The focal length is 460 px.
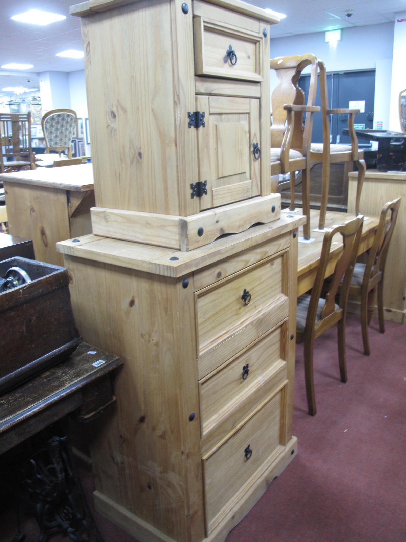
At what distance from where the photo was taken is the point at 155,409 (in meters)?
1.19

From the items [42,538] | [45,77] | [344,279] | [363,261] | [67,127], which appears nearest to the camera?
[42,538]

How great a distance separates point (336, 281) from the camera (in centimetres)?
204

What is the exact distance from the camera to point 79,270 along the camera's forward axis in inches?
49.1

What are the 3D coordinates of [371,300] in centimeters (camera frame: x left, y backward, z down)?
(-106, -285, 19)

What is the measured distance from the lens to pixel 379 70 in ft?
23.9

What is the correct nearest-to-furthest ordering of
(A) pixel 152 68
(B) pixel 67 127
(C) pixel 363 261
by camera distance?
(A) pixel 152 68 → (C) pixel 363 261 → (B) pixel 67 127

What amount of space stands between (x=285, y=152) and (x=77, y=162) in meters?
1.32

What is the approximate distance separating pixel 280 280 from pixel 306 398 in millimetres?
939

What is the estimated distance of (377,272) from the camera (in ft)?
8.67

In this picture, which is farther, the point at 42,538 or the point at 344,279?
the point at 344,279

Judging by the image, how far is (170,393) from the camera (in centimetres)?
114

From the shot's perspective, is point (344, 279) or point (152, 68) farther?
point (344, 279)

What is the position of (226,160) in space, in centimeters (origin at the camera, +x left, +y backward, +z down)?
(-6, -120, -29)

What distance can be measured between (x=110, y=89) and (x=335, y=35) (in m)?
7.77

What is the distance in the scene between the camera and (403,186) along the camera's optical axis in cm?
275

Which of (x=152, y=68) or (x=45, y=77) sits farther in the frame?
(x=45, y=77)

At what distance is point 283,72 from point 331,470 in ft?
6.14

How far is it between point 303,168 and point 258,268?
3.79 ft

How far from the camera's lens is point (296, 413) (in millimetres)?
2078

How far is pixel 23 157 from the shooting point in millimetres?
7320

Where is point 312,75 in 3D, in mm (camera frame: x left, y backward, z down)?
(-549, -2291, -983)

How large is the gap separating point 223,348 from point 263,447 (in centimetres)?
55
